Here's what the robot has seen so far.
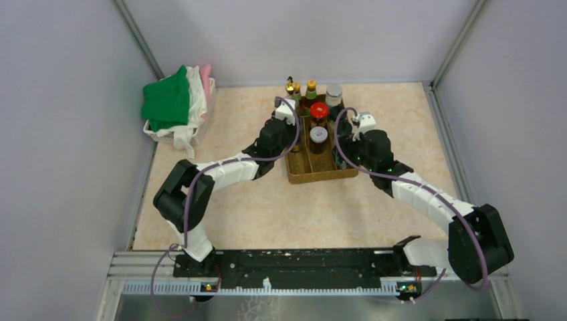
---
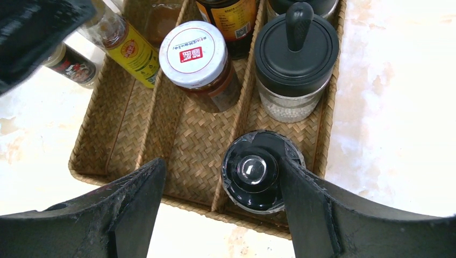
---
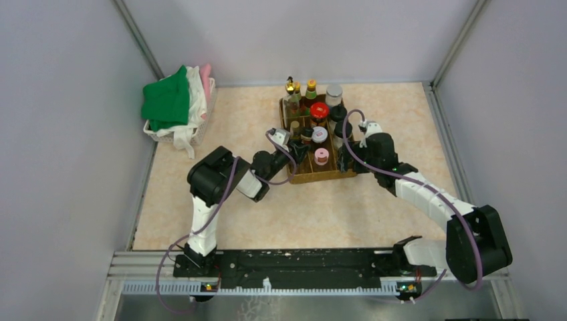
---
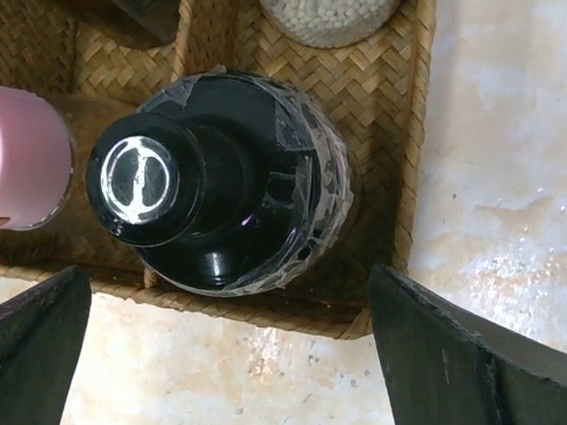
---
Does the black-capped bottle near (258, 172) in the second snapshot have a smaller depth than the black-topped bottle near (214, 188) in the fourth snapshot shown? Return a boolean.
False
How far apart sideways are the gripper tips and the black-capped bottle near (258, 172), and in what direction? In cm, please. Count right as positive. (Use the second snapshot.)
+2.2
